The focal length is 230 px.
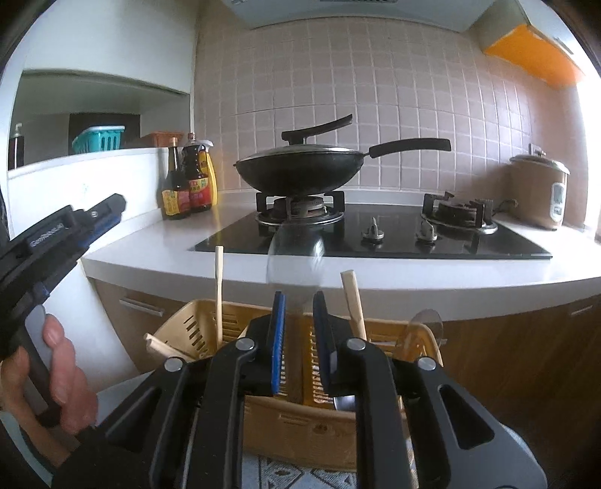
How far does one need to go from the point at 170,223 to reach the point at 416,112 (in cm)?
90.0

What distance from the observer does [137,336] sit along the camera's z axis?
0.44 m

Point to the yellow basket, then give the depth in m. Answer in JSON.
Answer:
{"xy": [286, 425], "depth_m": 0.103}

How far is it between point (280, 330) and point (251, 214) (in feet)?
1.83

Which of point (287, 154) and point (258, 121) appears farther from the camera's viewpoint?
point (258, 121)

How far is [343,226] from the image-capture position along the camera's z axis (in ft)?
1.56

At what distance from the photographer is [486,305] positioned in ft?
0.74

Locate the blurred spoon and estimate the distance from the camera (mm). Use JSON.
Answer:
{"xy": [295, 260], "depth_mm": 116}

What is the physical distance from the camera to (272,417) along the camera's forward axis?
0.10 meters

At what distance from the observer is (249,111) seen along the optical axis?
2.484ft

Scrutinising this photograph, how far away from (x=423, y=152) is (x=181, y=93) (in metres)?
0.96

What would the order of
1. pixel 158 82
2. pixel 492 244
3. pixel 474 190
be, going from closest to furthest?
pixel 492 244
pixel 158 82
pixel 474 190

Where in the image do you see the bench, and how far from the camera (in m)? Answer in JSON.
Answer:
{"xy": [376, 271], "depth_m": 0.289}

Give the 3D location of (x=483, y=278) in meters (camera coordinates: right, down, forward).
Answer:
(0.249, 0.045, 0.239)

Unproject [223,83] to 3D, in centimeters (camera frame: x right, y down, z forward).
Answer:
(-30.5, -64.8, 72.7)

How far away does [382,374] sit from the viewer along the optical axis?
0.06m

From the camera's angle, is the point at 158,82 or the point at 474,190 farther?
the point at 474,190

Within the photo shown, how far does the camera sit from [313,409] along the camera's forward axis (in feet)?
0.30

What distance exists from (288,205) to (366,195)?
1.154 ft

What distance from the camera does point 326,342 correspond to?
0.08 meters
